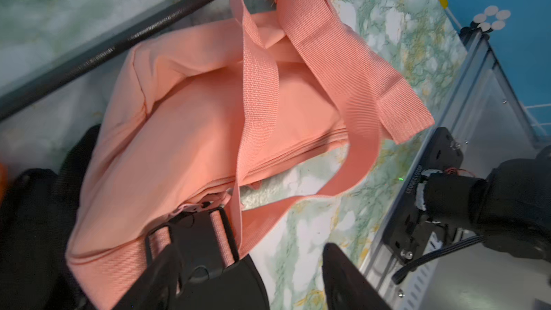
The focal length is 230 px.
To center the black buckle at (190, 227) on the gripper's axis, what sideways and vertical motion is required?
4.0cm left / 4.8cm down

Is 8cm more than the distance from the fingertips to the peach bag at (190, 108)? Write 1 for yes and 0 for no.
0

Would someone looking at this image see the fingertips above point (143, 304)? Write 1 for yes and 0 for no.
1

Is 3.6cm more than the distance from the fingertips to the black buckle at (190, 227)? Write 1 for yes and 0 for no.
0

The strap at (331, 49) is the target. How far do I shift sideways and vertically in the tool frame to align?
7.1cm right / 5.3cm up

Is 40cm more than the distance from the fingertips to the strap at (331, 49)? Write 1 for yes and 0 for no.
1

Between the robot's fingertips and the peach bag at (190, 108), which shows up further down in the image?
the robot's fingertips

